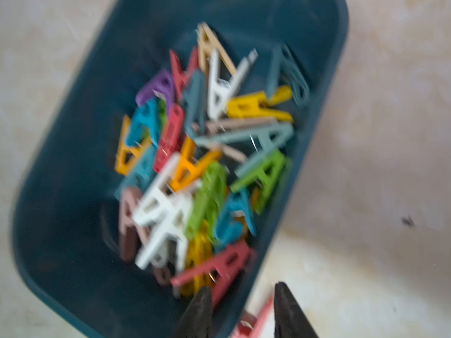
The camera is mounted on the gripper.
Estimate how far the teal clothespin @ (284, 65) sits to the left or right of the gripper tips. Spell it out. thirty-four millimetres to the right
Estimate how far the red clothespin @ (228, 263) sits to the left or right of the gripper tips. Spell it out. twelve millimetres to the left
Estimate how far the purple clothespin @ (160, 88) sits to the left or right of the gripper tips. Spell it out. seventy-eight millimetres to the left
